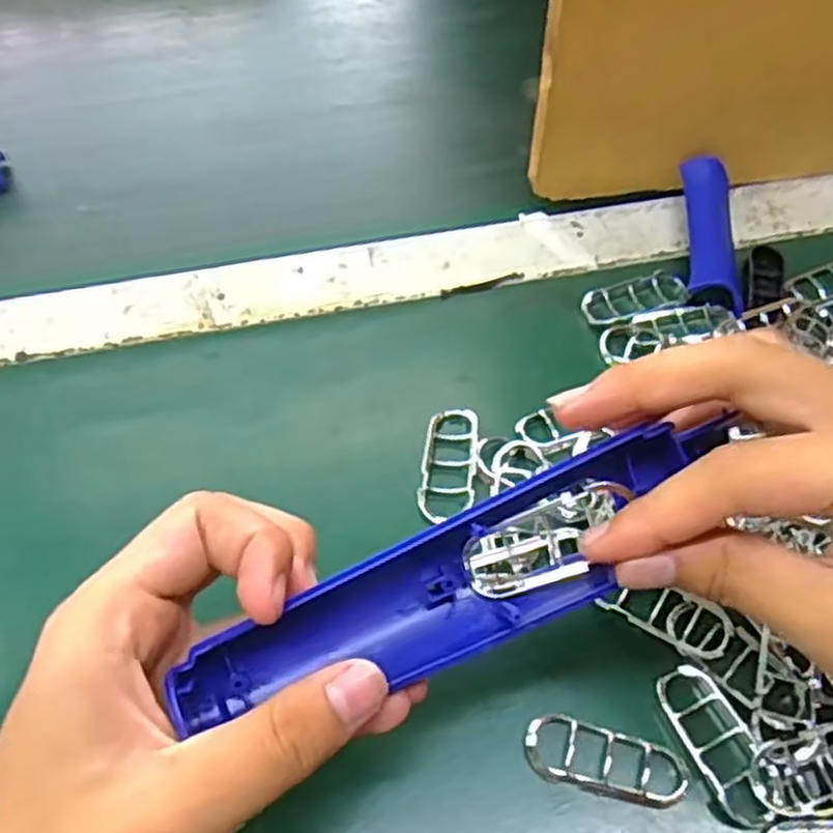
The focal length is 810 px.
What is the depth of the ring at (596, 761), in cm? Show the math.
Edges: (523, 739), (688, 785)
Actual size ≈ 5.7 cm
Apparent size = √((688 − 523)² + (785 − 739)²) = 171 px
Distance from the camera = focal length × actual size ÷ apparent size = 810 × 5.7 ÷ 171 = 27.0 cm
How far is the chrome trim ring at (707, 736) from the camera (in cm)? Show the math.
Edges: (675, 668), (766, 826)
Actual size ≈ 6.1 cm
Apparent size = √((766 − 675)² + (826 − 668)²) = 182 px
Distance from the camera = focal length × actual size ÷ apparent size = 810 × 6.1 ÷ 182 = 27.1 cm
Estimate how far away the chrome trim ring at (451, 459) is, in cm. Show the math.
Edges: (450, 409), (441, 522)
Actual size ≈ 4.6 cm
Apparent size = √((450 − 441)² + (522 − 409)²) = 113 px
Distance from the camera = focal length × actual size ÷ apparent size = 810 × 4.6 ÷ 113 = 33.0 cm
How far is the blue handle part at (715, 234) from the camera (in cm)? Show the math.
Edges: (711, 155), (728, 307)
Actual size ≈ 7.3 cm
Apparent size = √((728 − 711)² + (307 − 155)²) = 153 px
Distance from the camera = focal length × actual size ÷ apparent size = 810 × 7.3 ÷ 153 = 38.6 cm
